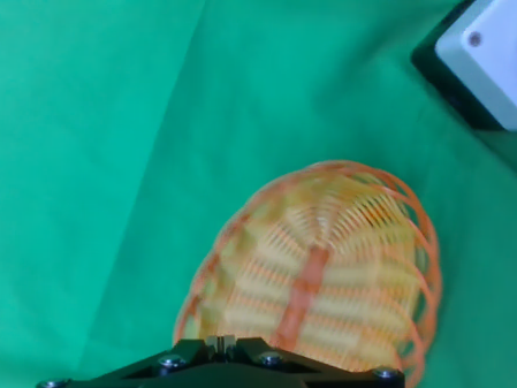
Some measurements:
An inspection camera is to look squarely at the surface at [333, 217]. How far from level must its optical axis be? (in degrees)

78

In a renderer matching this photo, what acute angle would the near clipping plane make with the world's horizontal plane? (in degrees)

10

